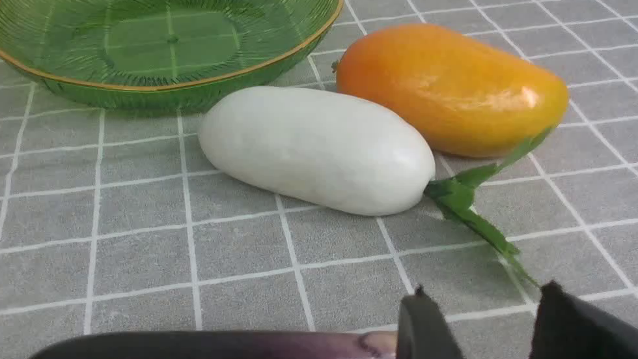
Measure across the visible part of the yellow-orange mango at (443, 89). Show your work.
Physical size ≈ 11.2 cm
Edges: (346, 50), (544, 131)
Size in the image = √((544 - 346)² + (131 - 50)²) = 214 px
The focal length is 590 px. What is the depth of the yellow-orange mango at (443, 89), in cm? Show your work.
Depth = focal length × physical size / size in the image = 590 × 11.2 / 214 = 30.9 cm
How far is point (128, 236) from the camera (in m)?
0.295
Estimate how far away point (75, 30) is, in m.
0.448
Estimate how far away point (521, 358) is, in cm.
23.6
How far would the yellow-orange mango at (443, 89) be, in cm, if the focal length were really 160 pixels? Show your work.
Depth = focal length × physical size / size in the image = 160 × 11.2 / 214 = 8.4 cm
